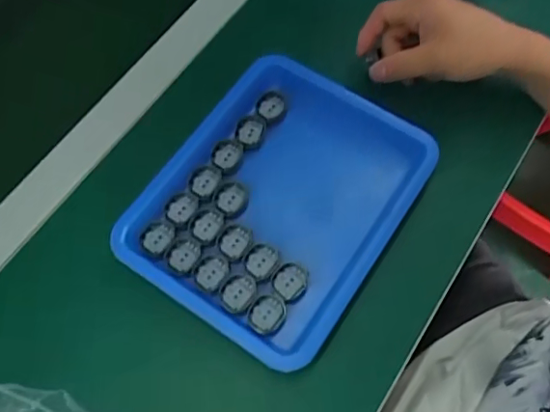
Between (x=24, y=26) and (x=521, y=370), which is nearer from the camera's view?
(x=521, y=370)

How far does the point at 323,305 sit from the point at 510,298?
0.26 m

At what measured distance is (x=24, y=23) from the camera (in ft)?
1.55

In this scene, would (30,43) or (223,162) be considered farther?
(30,43)

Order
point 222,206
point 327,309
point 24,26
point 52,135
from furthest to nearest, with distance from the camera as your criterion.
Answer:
1. point 52,135
2. point 24,26
3. point 222,206
4. point 327,309

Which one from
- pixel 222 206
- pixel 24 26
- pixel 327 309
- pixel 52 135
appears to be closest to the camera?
pixel 327 309

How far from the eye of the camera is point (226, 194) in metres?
0.43

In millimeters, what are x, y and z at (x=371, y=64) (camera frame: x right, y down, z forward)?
(80, -118, 449)

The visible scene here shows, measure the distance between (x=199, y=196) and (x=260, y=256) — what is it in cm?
7.1

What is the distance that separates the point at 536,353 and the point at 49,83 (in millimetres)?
540

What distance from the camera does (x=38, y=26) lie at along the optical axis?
0.48m

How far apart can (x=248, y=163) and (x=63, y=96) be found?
0.31 metres

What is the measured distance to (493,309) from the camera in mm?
541

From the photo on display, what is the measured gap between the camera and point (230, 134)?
1.472 ft

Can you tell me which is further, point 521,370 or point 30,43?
point 30,43

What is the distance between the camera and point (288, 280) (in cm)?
40.4

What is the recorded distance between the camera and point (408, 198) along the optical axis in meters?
0.41

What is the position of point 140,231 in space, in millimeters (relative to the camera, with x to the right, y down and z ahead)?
(-103, 19, 415)

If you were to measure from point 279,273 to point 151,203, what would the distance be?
4.41 inches

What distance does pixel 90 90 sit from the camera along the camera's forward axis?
0.62 m

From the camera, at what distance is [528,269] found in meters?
1.08

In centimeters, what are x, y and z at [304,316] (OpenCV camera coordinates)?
(2.1, 8.1, 39.4)

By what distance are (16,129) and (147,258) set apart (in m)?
0.38
